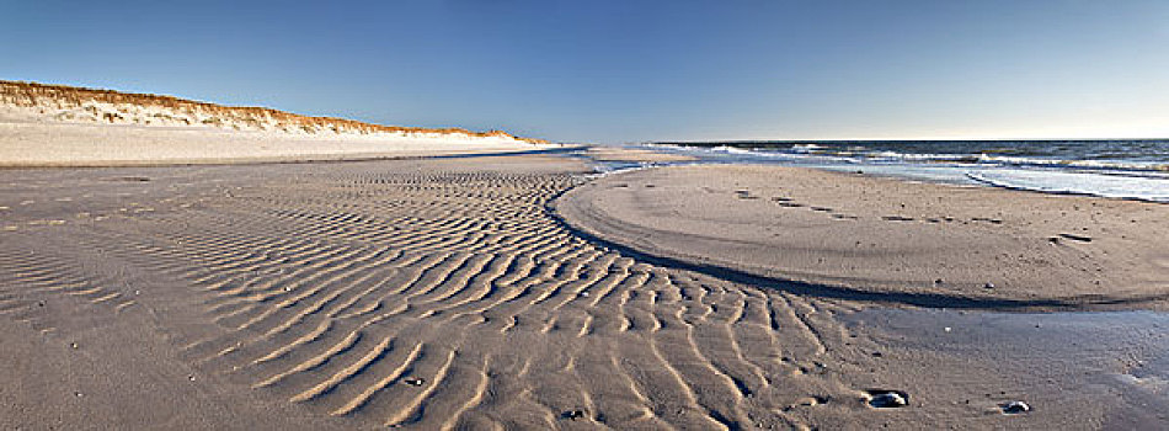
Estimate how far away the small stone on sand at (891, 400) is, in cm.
243.8
